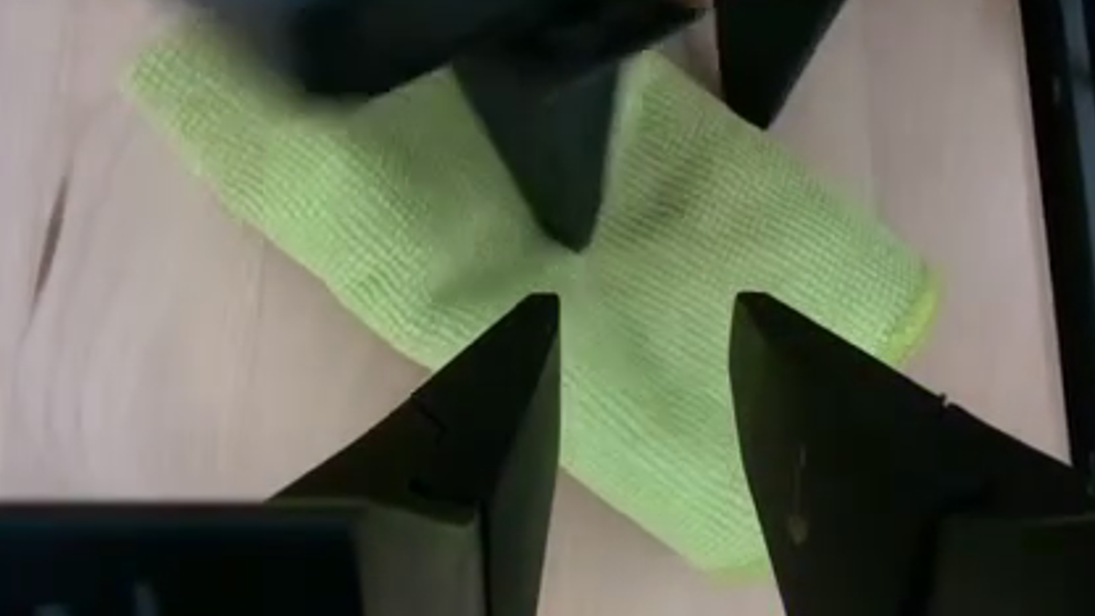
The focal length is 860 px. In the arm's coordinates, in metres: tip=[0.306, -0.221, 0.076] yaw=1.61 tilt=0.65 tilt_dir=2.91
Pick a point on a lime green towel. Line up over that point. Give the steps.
Lime green towel: pixel (375, 188)
Spot straight below the gripper: (569, 371)
Offset right in the image ~ -0.036 m
Offset up in the image ~ 0.030 m
Image right, in the arm's axes = (cos(yaw), sin(yaw)) = (cos(1.61), sin(1.61)) = (-0.039, 0.999)
Image up, in the arm's axes = (-sin(yaw), cos(yaw)) = (-0.999, -0.039)
Move = offset right * image right + offset up * image up = -0.036 * (-0.039, 0.999) + 0.030 * (-0.999, -0.039) = (-0.029, -0.037) m
Target = tip + move = (0.306, -0.221) + (-0.029, -0.037) = (0.277, -0.258) m
Distance to move = sqrt((-0.029)**2 + (-0.037)**2) = 0.047 m
Already lined up (within 0.02 m)? 0.047 >= 0.02, so no
